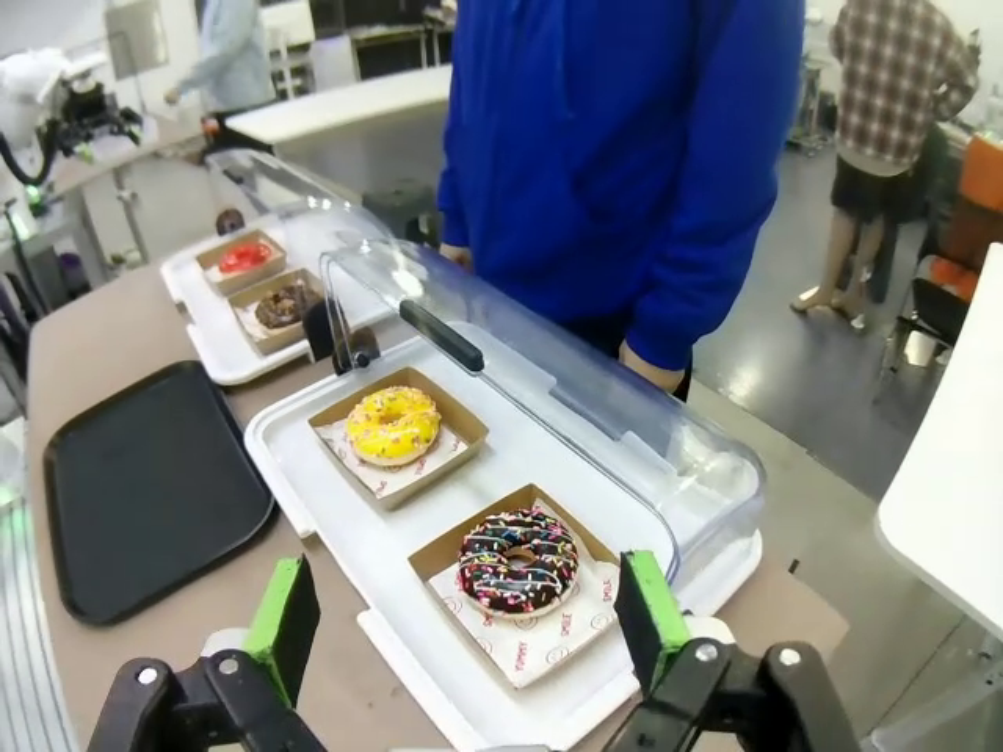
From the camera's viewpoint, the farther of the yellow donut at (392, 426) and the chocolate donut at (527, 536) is the yellow donut.
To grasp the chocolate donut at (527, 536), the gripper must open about 3.6 inches.
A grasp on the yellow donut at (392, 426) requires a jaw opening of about 3.7 inches.
